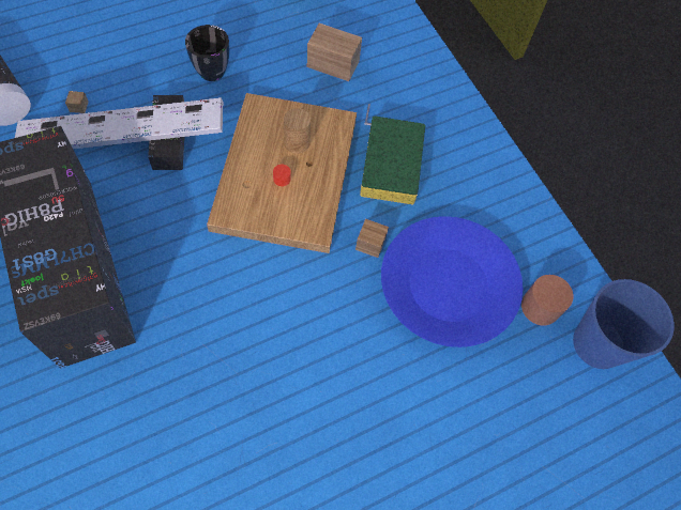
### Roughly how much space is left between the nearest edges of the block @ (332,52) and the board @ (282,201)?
62 mm.

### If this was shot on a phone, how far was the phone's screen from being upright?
64 deg.

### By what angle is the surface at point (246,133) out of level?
0 deg.

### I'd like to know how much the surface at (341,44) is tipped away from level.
0 deg.

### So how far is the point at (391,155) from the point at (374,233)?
111 mm.

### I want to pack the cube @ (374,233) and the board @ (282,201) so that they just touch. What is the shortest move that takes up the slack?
29 mm.

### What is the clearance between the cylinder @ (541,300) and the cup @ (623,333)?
17 mm.

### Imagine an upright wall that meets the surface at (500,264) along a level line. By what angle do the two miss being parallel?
63 deg.

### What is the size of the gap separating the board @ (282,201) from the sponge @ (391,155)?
20 mm.

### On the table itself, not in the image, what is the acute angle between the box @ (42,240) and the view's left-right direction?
68 deg.

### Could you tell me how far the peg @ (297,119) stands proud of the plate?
48 mm.

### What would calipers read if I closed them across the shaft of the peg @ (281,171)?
21 mm.

